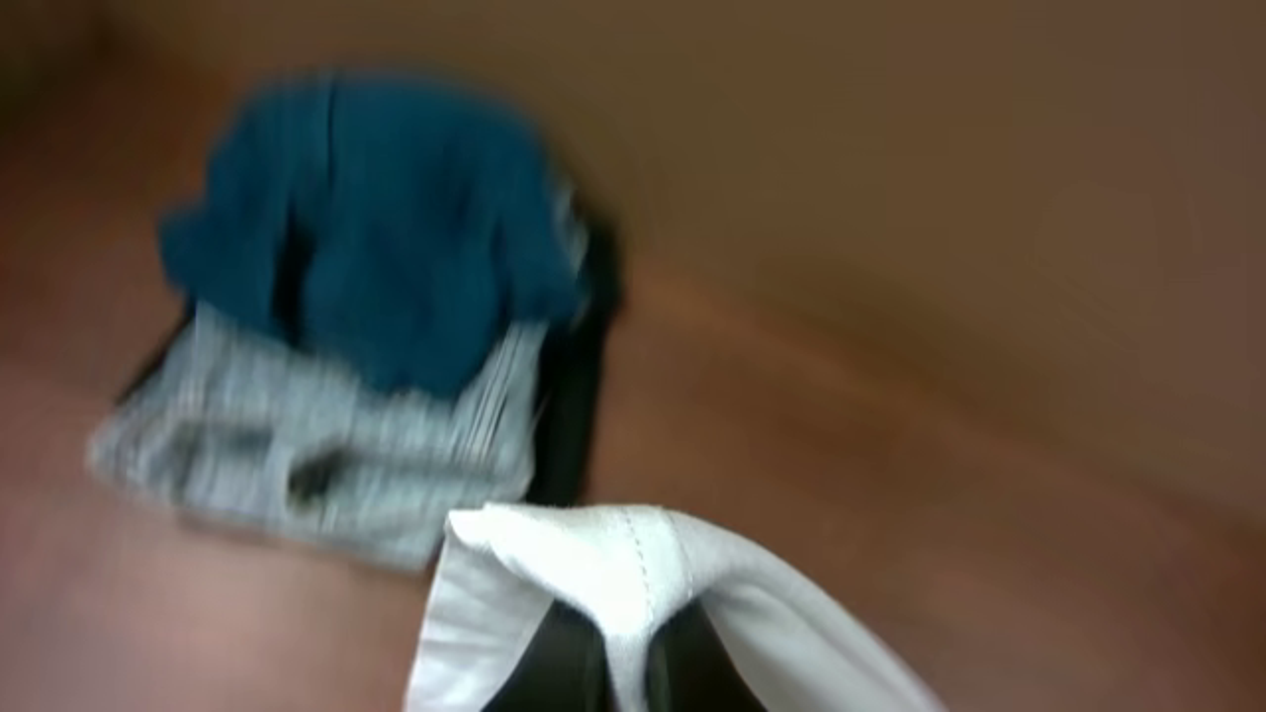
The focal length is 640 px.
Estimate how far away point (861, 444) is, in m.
0.515
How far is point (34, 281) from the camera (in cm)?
42.2
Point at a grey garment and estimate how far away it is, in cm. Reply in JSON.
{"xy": [252, 412], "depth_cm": 33.7}
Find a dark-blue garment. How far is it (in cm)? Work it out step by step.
Position in the image: (366, 240)
Edges: (222, 143), (576, 312)
Size in pixels = √((576 − 222)² + (312 − 143)²) = 392 px
True size ≈ 23.2 cm
Depth = focal length × true size / size in pixels = 640 × 23.2 / 392 = 37.9 cm
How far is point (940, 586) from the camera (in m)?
0.473
